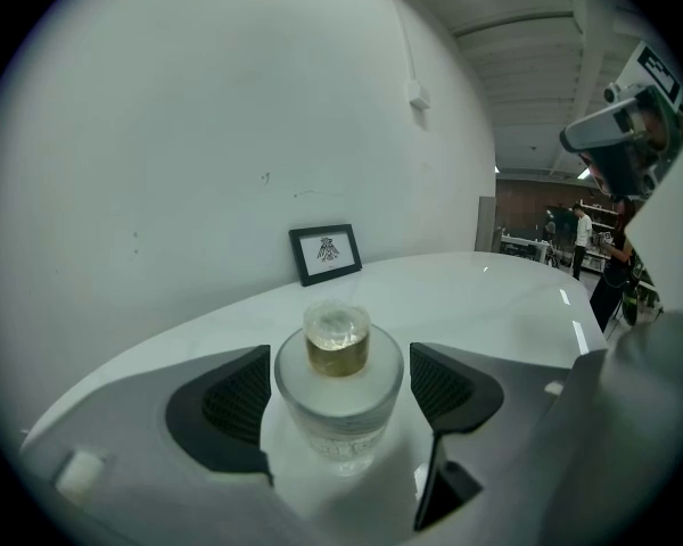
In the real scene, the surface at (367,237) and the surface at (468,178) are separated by 96.3 cm, point to point.
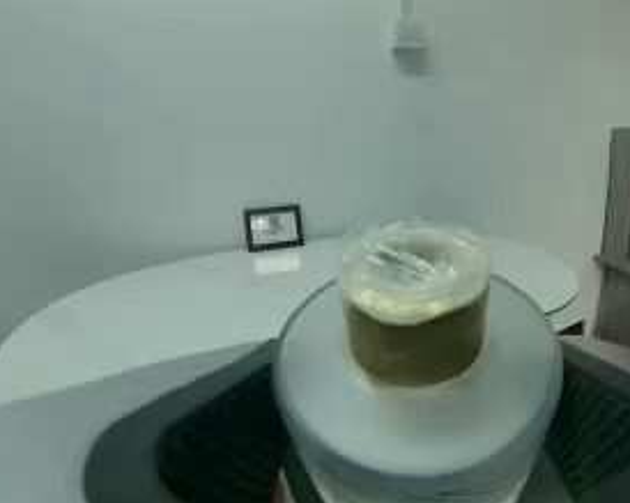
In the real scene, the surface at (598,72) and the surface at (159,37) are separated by 159.5 cm, point to point.
